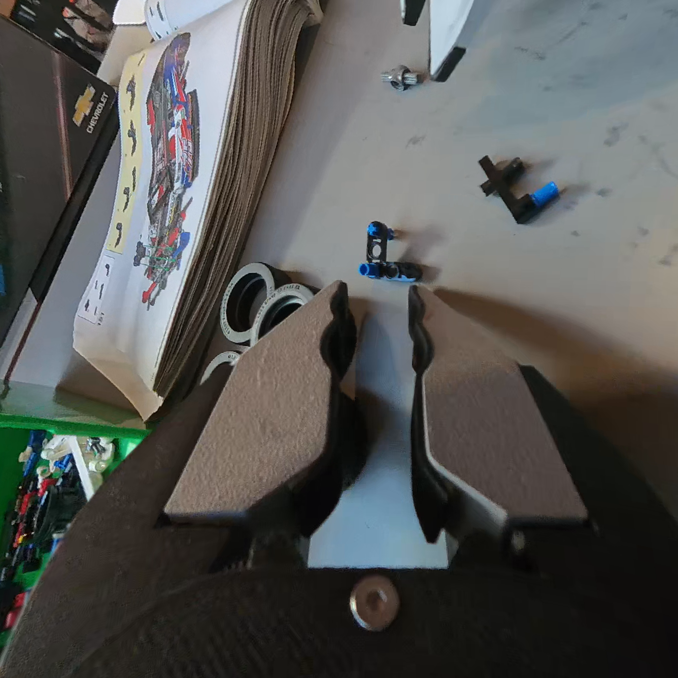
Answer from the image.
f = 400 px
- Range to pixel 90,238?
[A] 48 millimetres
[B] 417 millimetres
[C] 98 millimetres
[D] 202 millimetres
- [B]
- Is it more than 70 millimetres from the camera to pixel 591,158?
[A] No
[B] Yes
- [B]
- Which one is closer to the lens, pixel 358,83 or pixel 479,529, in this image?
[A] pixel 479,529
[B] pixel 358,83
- [A]
